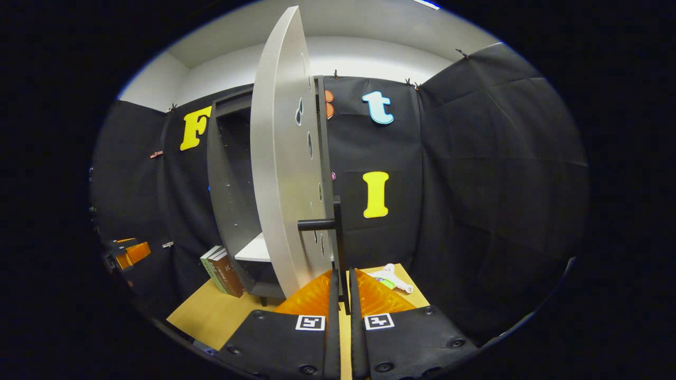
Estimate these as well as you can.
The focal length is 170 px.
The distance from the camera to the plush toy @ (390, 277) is 628 millimeters.
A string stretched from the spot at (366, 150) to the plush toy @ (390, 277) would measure 765 millimeters.
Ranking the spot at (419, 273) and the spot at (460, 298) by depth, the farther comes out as the spot at (419, 273).
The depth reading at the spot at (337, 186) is 948 millimeters.
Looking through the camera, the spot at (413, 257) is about 1134 millimeters away.
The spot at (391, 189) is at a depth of 1004 millimeters.
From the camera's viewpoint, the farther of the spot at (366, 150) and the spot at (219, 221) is the spot at (366, 150).
